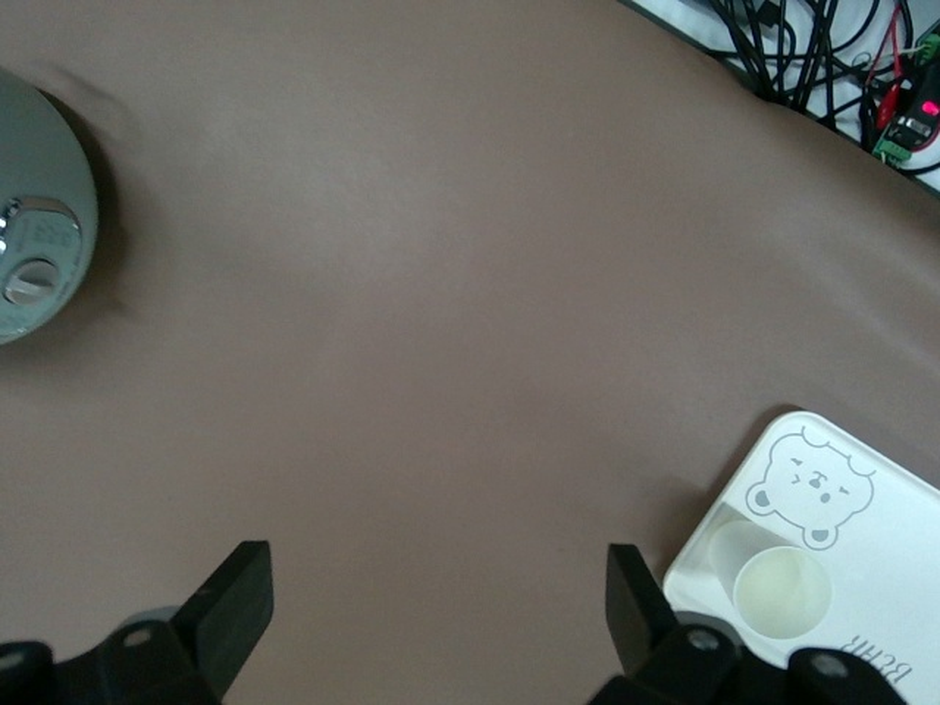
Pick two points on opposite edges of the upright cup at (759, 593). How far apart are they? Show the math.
True size ≈ 7.3 cm
Edges: (745, 622), (786, 543)
Size in pixels = √((786 - 745)² + (622 - 543)²) = 89 px
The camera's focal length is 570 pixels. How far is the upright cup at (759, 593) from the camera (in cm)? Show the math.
Depth = focal length × true size / size in pixels = 570 × 7.3 / 89 = 46.8 cm
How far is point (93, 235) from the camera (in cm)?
48.7
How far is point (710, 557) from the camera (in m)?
0.513
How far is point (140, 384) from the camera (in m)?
0.528
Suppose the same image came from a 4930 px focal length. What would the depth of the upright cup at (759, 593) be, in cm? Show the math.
Depth = focal length × true size / size in pixels = 4930 × 7.3 / 89 = 404.4 cm
